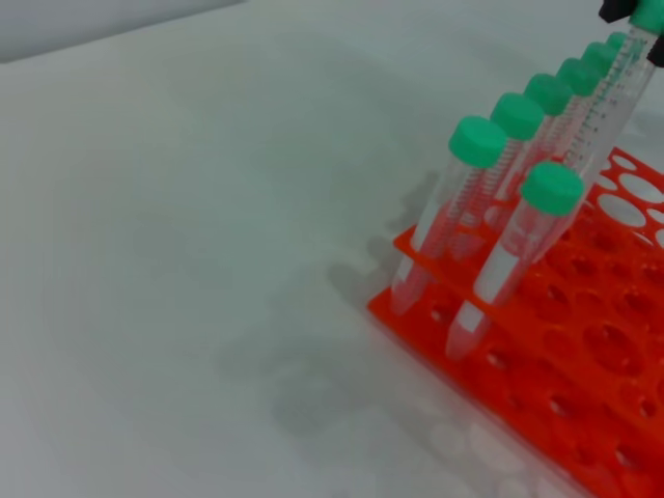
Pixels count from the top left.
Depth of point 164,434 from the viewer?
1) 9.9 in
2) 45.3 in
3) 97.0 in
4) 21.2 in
1) 9.9 in
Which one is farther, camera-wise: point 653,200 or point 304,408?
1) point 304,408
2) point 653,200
2) point 653,200
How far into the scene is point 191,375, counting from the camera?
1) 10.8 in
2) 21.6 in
1) 10.8 in
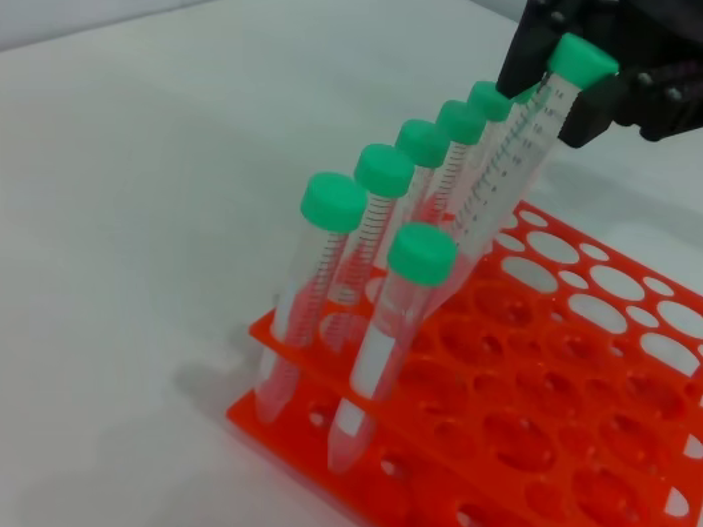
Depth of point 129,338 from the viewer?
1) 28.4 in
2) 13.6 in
2) 13.6 in
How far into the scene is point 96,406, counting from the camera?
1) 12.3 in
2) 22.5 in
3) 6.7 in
1) 12.3 in
